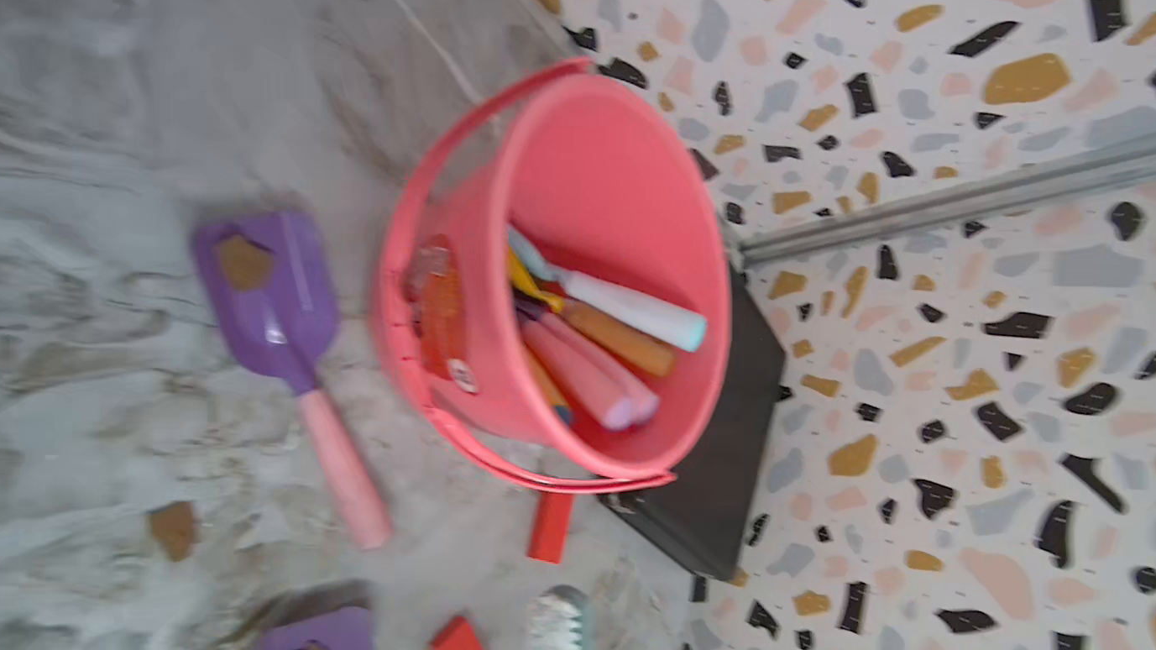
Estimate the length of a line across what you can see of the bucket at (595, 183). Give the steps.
Actual size ~ 22.8 cm
Opposite edges: (454, 447), (677, 139)
Size in the image = sqrt((677 - 454)**2 + (447 - 139)**2) = 380 px
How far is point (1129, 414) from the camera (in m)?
0.530
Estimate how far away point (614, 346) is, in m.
0.402
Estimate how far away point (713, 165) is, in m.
0.702
